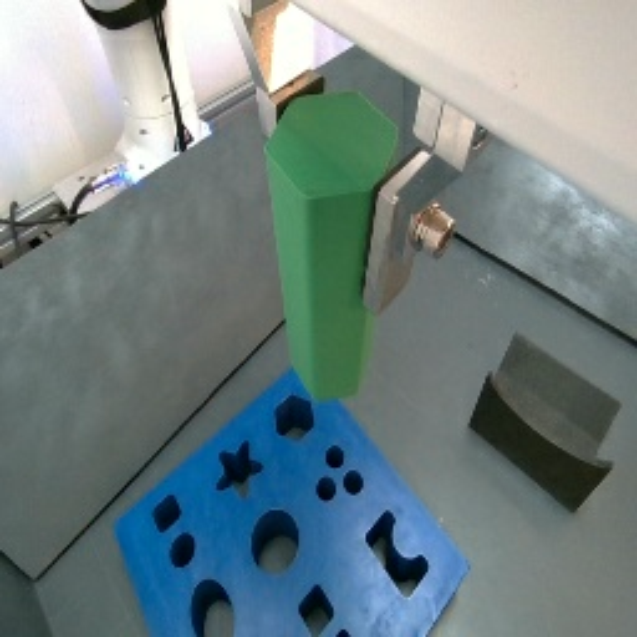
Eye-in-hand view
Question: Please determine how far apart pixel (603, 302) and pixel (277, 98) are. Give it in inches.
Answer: 22.4 inches

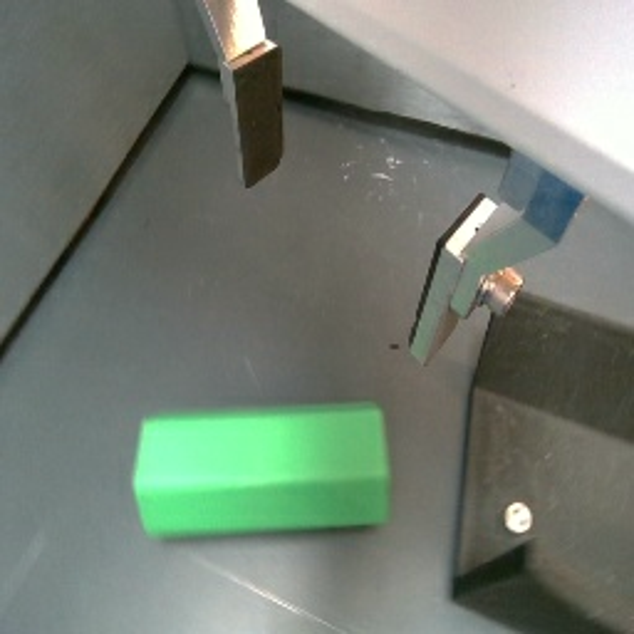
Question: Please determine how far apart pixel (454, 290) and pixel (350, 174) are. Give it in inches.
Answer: 6.8 inches

